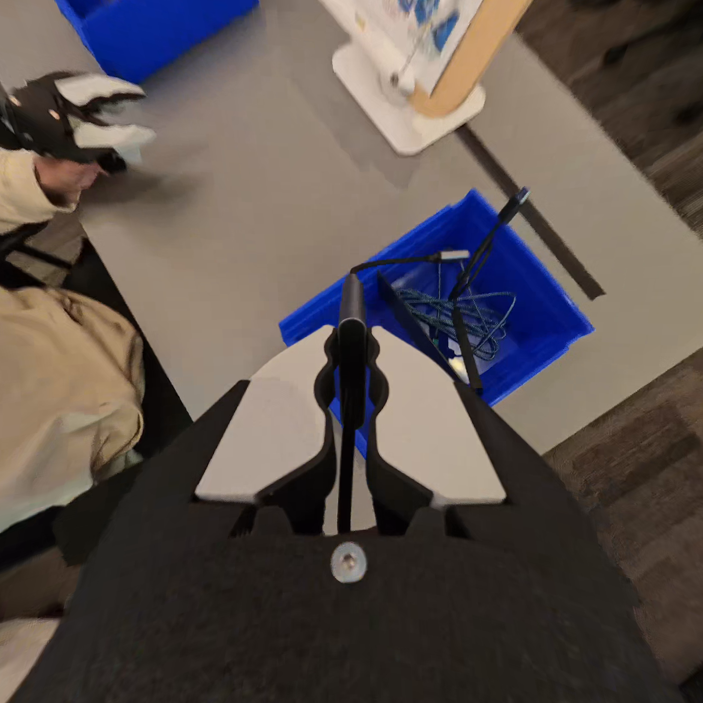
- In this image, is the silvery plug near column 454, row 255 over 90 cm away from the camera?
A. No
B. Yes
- A
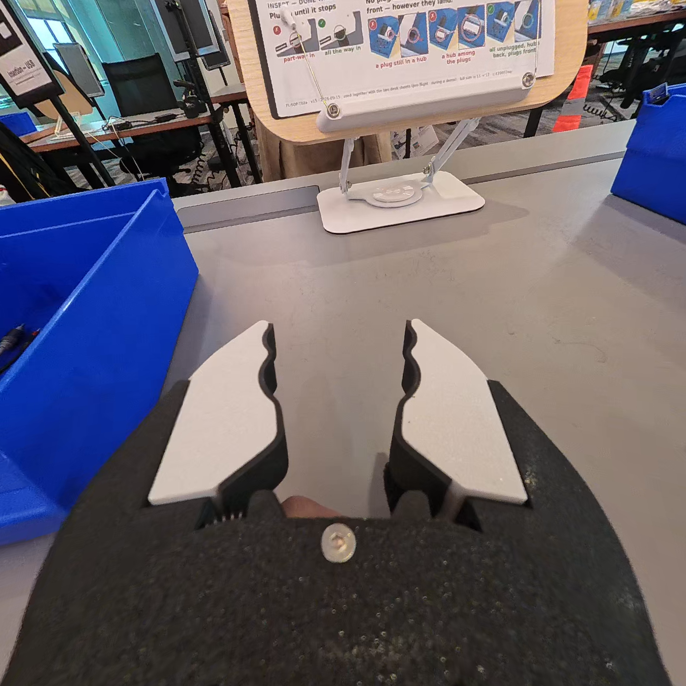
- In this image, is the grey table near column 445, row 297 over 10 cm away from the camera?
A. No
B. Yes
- B
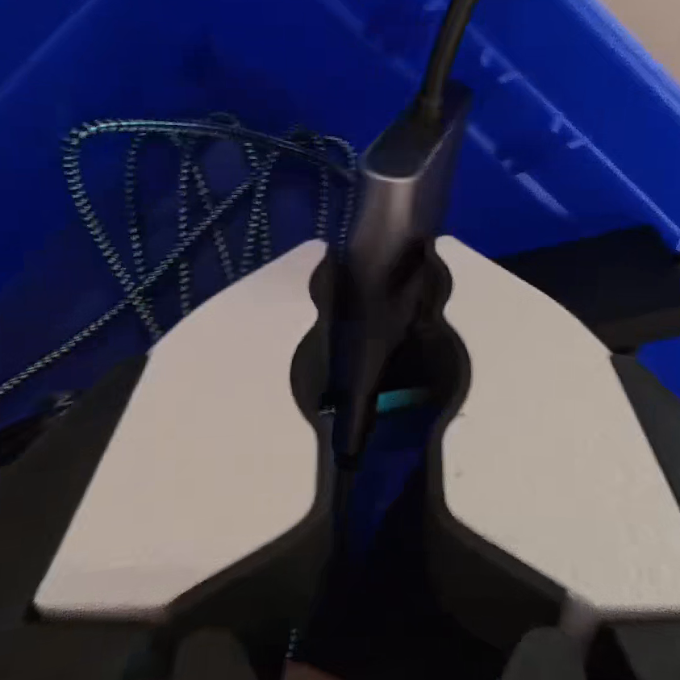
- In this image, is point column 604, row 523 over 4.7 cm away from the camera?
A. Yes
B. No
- A
